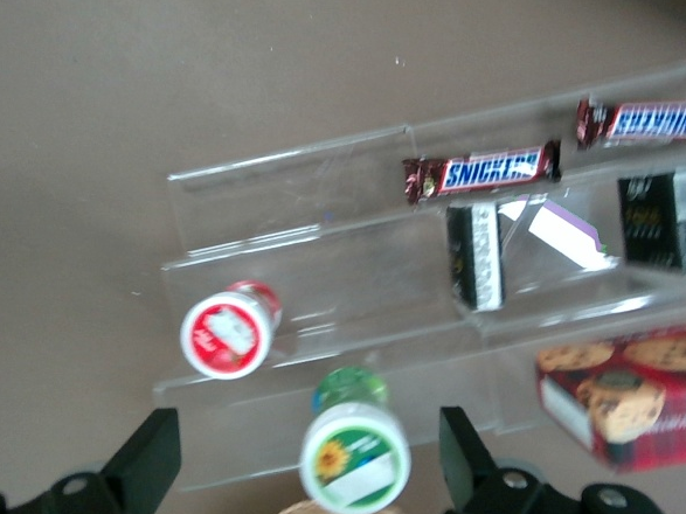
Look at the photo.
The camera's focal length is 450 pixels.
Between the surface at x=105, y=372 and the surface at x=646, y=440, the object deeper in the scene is the surface at x=105, y=372.
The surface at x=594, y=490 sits 9.3 cm from the camera.
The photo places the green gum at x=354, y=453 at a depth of 22.8 cm.
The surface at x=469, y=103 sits 44.3 cm from the camera.
